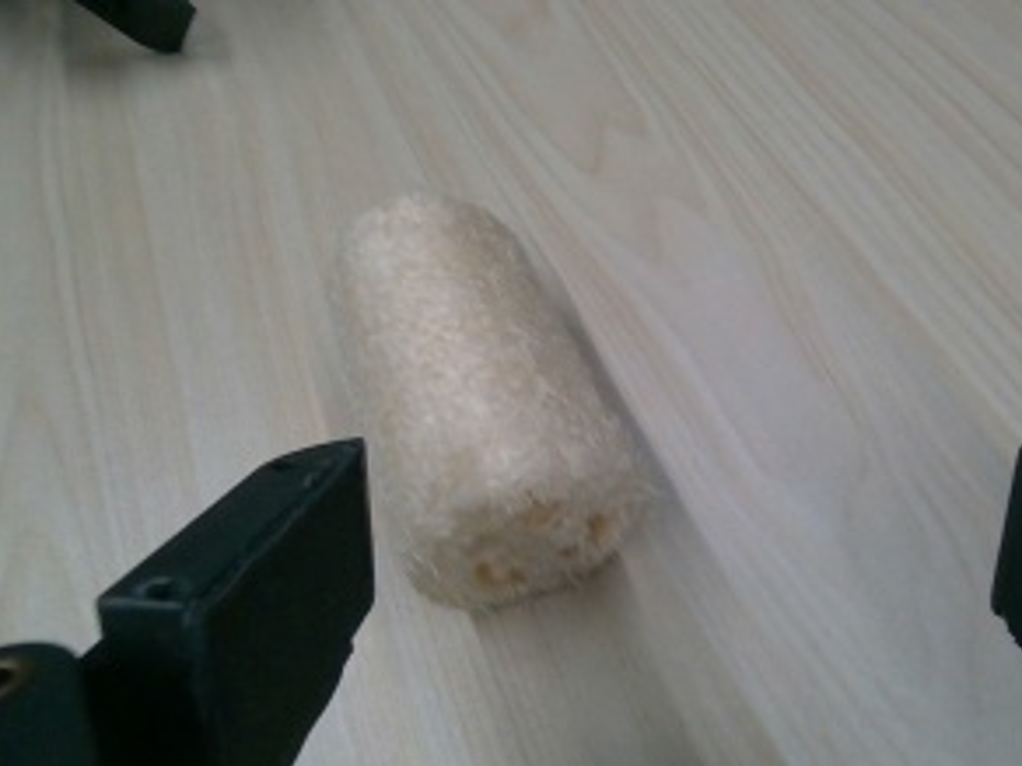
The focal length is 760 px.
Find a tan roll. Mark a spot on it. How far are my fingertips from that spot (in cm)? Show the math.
Where the fingertips would meet: pixel (667, 477), depth ≈ 11.2 cm
Tan roll: pixel (481, 417), depth ≈ 13.0 cm
Ahead = object depth - fingertip depth = 13.0 - 11.2 = 1.8 cm
Right of the fingertips ≈ -3.0 cm
Down from the fingertips ≈ -0.9 cm
Straight-line distance = √(ahead² + right² + down²) = √(1.8² + (-3.0)² + (-0.9)²) = 3.6 cm
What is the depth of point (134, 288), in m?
0.213
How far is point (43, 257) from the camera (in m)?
0.220
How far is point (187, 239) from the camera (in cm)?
22.2
